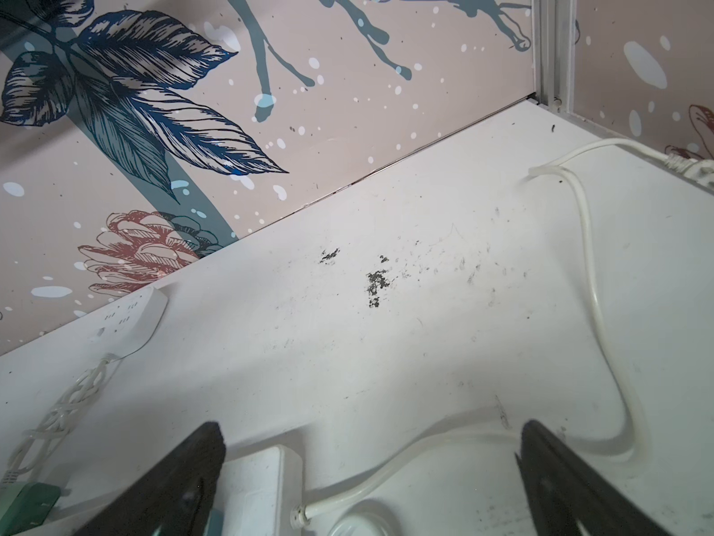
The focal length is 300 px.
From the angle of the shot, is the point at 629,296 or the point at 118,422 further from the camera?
the point at 118,422

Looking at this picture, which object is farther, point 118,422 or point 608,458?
point 118,422

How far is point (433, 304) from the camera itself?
270mm

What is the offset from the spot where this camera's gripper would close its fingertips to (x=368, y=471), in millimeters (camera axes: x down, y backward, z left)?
(81, -112, -5)

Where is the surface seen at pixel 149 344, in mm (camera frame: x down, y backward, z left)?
(97, -425, 281)

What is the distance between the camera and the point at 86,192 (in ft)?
1.64

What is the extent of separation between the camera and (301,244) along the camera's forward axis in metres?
0.43

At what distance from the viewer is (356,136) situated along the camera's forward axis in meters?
0.48

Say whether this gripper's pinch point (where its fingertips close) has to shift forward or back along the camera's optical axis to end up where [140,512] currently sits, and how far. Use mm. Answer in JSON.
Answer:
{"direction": "back", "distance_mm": 30}

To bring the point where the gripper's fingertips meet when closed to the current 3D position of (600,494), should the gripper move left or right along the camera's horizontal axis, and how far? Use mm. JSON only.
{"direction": "right", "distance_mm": 49}

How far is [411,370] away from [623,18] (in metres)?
0.41

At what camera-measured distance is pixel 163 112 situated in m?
0.44

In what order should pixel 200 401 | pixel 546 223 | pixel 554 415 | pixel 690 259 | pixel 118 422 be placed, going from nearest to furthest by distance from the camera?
pixel 554 415 < pixel 690 259 < pixel 546 223 < pixel 200 401 < pixel 118 422

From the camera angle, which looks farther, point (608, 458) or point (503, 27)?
point (503, 27)

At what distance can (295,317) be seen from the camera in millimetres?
337

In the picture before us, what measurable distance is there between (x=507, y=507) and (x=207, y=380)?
294 mm

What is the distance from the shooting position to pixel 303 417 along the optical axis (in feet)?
0.83

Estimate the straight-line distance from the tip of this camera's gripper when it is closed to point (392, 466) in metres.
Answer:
0.13

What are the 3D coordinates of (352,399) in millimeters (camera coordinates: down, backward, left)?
(99, -245, 3)

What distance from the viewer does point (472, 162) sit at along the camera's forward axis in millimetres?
384

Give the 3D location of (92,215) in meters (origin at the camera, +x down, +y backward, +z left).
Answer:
(-0.081, -0.521, 0.440)

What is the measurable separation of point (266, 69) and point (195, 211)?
25.2 cm

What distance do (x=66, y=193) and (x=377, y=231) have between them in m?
0.50

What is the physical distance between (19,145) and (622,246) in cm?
73.9

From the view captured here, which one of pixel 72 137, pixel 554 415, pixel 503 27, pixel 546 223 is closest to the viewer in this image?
pixel 554 415

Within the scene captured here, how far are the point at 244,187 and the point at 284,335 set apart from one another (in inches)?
11.60

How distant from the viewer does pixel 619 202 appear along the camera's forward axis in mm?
254
